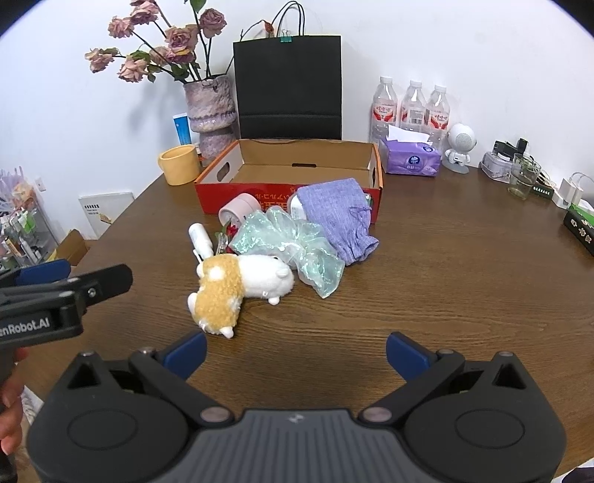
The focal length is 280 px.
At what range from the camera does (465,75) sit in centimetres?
50.2

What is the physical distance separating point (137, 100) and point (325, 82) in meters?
0.663

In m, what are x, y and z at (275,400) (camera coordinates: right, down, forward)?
(-0.023, 0.136, 0.263)

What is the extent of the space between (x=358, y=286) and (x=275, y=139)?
430mm

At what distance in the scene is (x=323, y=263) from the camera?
355 millimetres

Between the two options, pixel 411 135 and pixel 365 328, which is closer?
pixel 365 328

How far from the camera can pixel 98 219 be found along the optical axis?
1.129m

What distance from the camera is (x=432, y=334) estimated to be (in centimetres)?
30.6

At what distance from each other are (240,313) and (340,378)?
15.0 centimetres

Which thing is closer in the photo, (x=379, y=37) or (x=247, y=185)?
(x=247, y=185)

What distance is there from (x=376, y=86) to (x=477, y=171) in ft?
1.251

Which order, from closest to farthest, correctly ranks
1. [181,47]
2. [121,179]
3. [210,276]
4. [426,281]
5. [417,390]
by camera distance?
[417,390] → [210,276] → [426,281] → [181,47] → [121,179]

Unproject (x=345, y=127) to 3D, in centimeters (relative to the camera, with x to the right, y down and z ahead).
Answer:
(13.5, -40.0, 70.7)

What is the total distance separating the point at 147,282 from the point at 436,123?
747mm

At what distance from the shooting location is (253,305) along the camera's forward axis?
0.353m

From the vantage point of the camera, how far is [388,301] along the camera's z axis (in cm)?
34.7

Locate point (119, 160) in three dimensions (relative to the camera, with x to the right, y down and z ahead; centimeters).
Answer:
(-72.1, -43.6, 88.5)

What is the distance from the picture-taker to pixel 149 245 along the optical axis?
46.1cm

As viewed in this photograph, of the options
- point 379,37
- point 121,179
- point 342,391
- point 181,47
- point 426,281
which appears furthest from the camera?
point 121,179

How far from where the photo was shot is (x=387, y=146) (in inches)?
22.69

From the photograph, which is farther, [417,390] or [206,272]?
[206,272]

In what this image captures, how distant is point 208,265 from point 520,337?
0.433 m

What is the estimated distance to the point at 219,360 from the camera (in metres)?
0.298
